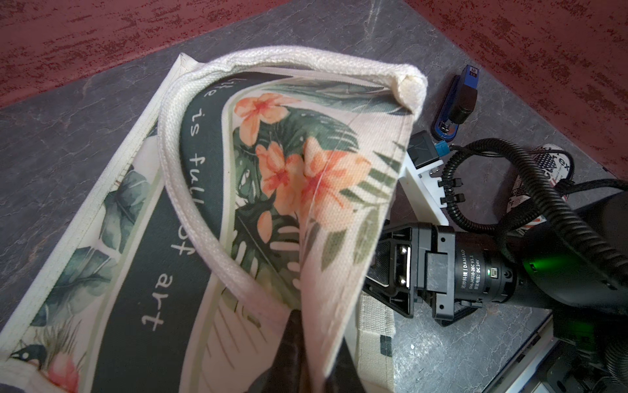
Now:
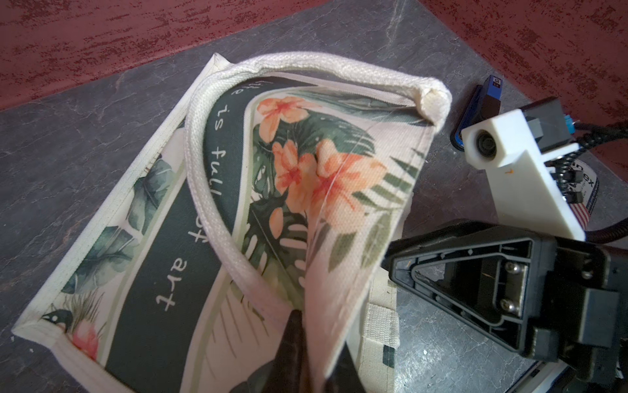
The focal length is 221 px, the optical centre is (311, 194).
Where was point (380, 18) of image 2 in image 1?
[357, 11]
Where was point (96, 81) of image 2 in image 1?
[61, 87]
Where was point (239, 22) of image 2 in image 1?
[212, 20]
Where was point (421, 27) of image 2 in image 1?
[398, 19]
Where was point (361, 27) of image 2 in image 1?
[338, 21]
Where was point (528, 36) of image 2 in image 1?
[503, 24]
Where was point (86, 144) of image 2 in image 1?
[51, 155]
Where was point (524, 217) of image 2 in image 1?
moved
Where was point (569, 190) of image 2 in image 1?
moved
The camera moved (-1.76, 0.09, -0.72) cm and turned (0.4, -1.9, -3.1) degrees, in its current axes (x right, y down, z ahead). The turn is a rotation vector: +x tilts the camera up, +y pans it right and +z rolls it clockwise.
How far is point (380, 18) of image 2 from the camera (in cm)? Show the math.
Same point in image 1: (357, 11)
Lens distortion: small, but non-square pixels can throw off triangulation
Depth by eye ≈ 51.6 cm
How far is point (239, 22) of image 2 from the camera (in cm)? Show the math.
Same point in image 1: (212, 20)
Lens distortion: small, but non-square pixels can throw off triangulation
Depth by eye ≈ 48.8 cm
